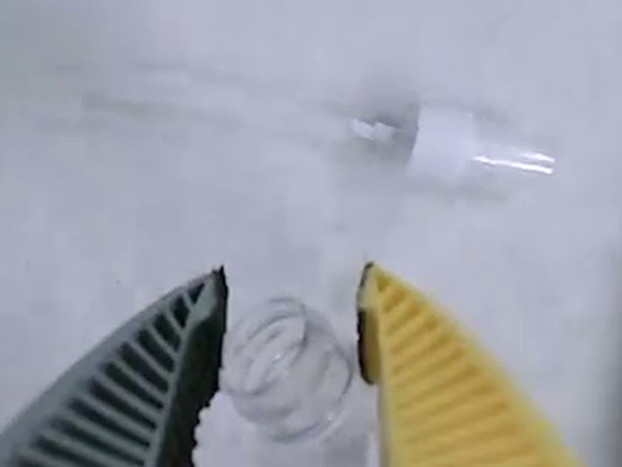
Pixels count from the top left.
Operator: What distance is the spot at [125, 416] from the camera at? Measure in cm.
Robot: I'd say 9.9cm.
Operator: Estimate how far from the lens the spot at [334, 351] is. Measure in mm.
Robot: Estimated at 232mm.
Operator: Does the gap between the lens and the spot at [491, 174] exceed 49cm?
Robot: Nope.
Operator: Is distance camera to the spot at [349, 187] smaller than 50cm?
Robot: Yep.
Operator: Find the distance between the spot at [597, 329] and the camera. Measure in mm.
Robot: The spot at [597, 329] sits about 234mm away.
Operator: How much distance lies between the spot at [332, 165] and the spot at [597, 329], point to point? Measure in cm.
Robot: About 9.5cm.
